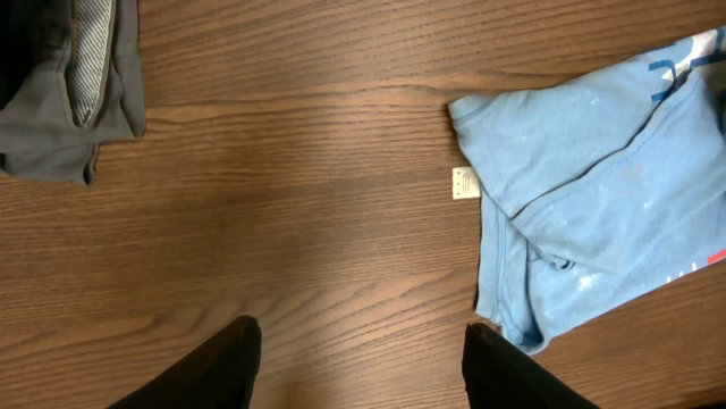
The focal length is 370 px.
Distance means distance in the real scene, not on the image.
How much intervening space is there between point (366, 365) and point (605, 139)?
0.29 m

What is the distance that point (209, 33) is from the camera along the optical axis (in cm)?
26.0

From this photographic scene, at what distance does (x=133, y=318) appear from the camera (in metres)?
0.30

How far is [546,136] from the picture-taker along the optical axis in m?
0.30

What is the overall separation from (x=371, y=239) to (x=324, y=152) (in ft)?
0.27

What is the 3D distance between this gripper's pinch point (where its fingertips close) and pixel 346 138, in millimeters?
211

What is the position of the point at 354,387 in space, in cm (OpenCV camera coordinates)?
(-1.0, 16.9, 34.1)

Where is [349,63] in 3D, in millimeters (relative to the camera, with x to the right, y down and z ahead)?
(-11, -106, 275)

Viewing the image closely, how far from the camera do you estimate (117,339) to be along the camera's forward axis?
30.3 centimetres

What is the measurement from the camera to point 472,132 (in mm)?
278

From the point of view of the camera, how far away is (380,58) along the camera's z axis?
0.28 metres

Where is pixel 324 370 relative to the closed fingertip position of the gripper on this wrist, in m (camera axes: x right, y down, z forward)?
(-0.035, 0.116, 0.238)

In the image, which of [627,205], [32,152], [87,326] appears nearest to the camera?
[32,152]

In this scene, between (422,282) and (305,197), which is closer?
(305,197)

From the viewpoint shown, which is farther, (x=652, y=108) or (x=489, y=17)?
(x=652, y=108)

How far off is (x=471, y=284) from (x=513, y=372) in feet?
0.90

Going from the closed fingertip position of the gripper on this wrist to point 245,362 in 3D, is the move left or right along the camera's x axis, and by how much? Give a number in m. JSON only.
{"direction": "left", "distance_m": 0.027}

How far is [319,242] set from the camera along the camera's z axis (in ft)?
1.00

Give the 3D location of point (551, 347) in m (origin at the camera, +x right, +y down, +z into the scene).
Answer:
(0.183, 0.138, 0.357)

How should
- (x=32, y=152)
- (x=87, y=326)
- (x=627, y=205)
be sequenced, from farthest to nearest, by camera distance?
(x=627, y=205) → (x=87, y=326) → (x=32, y=152)

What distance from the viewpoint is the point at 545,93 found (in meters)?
0.29

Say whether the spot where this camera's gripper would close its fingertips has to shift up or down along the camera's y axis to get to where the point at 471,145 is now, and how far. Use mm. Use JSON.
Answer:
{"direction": "up", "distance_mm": 79}

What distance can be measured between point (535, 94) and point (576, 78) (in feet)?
0.13

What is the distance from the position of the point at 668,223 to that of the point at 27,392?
0.58m

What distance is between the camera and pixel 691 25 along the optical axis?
0.983 ft

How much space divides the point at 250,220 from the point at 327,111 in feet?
0.34

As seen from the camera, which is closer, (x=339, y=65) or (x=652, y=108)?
(x=339, y=65)
